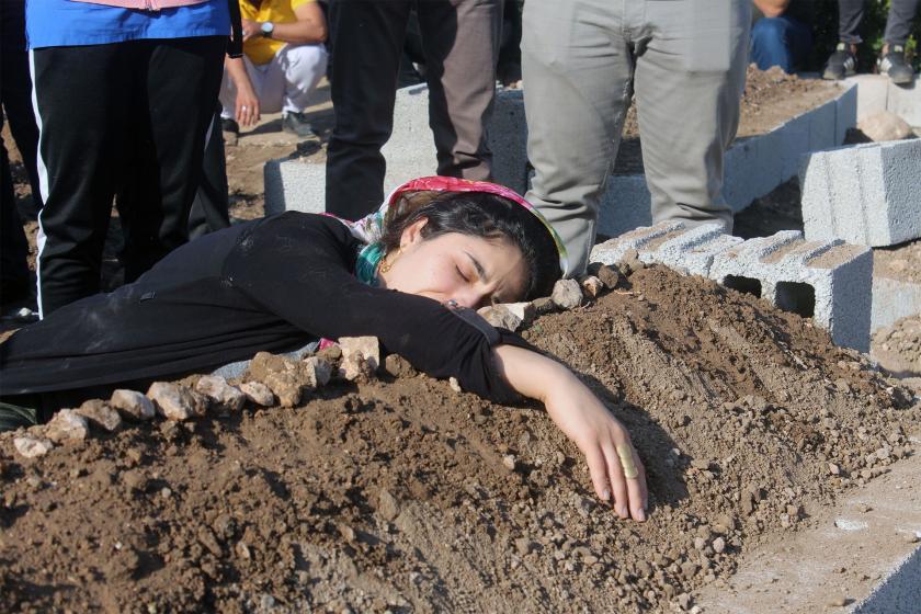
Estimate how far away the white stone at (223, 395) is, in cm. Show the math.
Edges: (199, 378), (242, 406)
True span ≈ 10.1 cm
Apparent span = √((242 − 199)² + (406 − 378)²) = 51 px
Focal length ≈ 1140 px
Depth = focal length × true span ÷ apparent span = 1140 × 10.1 ÷ 51 = 225.8 cm
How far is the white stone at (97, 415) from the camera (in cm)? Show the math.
Edges: (85, 401), (120, 428)
True span ≈ 8.0 cm
Apparent span = √((120 − 85)² + (428 − 401)²) = 44 px
Depth = focal length × true span ÷ apparent span = 1140 × 8.0 ÷ 44 = 207.3 cm
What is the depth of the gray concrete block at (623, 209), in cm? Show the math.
Edges: (616, 176), (616, 236)
True span ≈ 31.7 cm
Apparent span = 236 − 176 = 60 px
Depth = focal length × true span ÷ apparent span = 1140 × 31.7 ÷ 60 = 602.3 cm
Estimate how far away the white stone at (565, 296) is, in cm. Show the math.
Edges: (550, 295), (584, 295)
True span ≈ 8.8 cm
Apparent span = 584 − 550 = 34 px
Depth = focal length × true span ÷ apparent span = 1140 × 8.8 ÷ 34 = 295.1 cm
